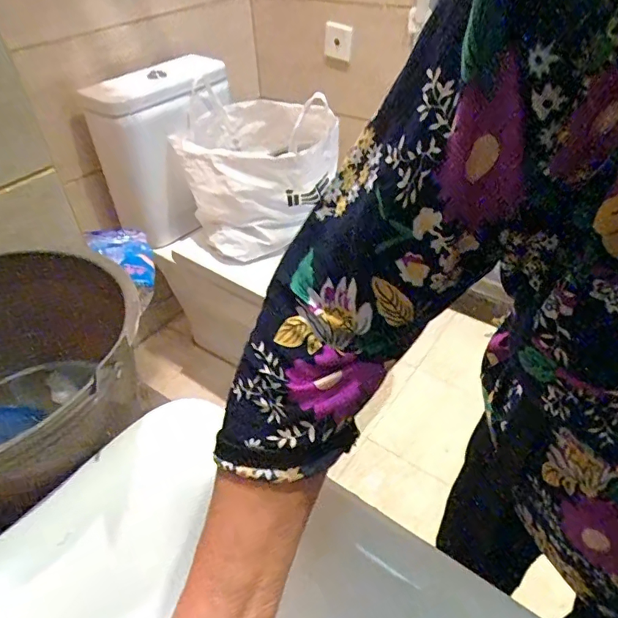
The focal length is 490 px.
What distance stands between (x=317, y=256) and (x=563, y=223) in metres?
0.13

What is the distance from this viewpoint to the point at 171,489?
0.39 metres

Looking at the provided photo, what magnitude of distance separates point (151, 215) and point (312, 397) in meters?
0.90

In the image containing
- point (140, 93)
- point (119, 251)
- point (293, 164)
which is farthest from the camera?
point (293, 164)

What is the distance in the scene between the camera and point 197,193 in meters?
0.90

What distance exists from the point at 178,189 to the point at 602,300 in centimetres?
95.9

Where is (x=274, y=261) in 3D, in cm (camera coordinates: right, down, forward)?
(-7.3, -10.1, 103.0)

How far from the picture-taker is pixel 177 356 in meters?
1.29

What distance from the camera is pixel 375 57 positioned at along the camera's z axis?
98.3 cm

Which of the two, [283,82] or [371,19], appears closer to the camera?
[371,19]

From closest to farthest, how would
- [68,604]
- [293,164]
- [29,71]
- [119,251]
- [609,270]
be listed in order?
[609,270]
[68,604]
[29,71]
[119,251]
[293,164]

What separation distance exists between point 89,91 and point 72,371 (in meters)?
0.44

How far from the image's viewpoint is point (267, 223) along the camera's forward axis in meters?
0.97

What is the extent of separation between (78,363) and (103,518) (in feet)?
0.74

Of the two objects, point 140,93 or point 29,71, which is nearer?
point 29,71

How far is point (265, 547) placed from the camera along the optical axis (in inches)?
10.21

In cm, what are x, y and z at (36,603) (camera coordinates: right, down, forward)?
(-18.4, 19.9, 32.8)

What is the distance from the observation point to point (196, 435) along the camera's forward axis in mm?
412

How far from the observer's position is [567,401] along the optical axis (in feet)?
0.86

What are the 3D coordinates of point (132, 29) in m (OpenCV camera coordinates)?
(-0.233, -0.369, 0.640)

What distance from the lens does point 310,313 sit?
27.7 cm

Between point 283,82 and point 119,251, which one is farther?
point 283,82

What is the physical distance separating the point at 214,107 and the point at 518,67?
0.82m
